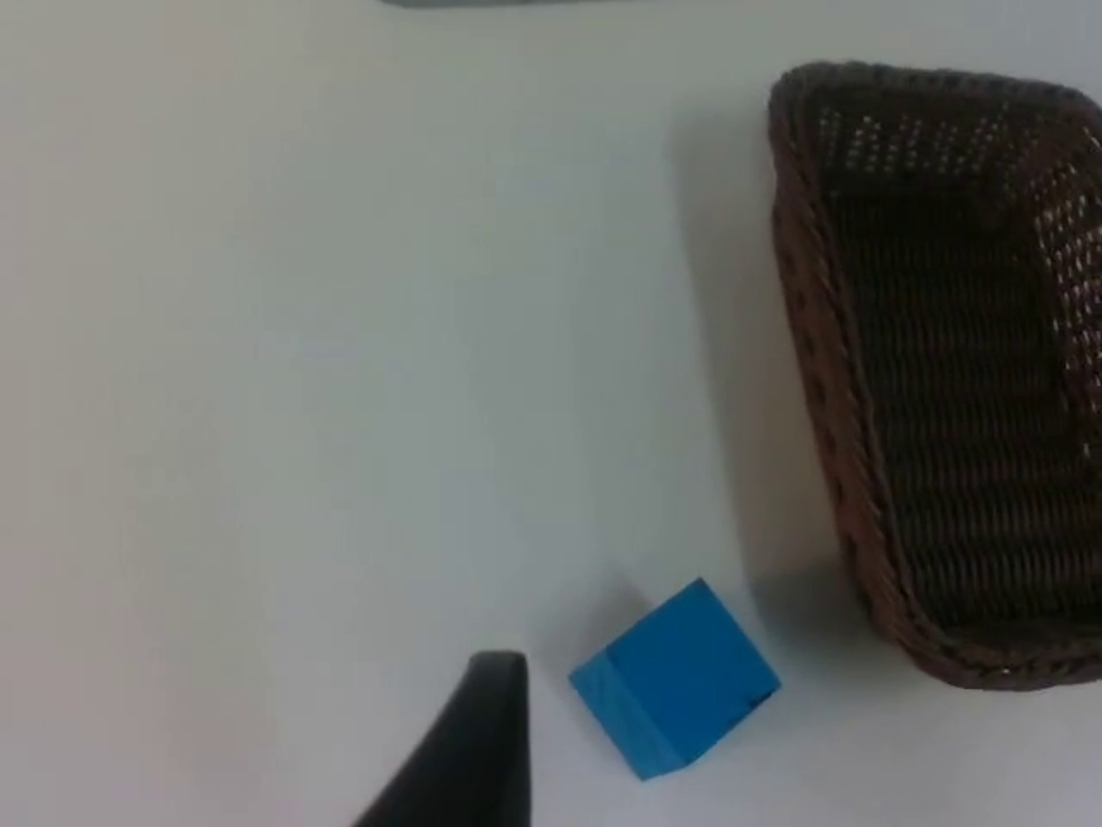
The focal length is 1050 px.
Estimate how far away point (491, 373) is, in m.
0.464
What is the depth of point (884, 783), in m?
0.431
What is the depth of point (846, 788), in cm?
42.6
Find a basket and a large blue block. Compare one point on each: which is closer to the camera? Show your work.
Basket: at (939, 211), depth ≈ 56.4 cm
Large blue block: at (682, 676), depth ≈ 37.4 cm
Comparison: 37.4 < 56.4
Closer to the camera: large blue block
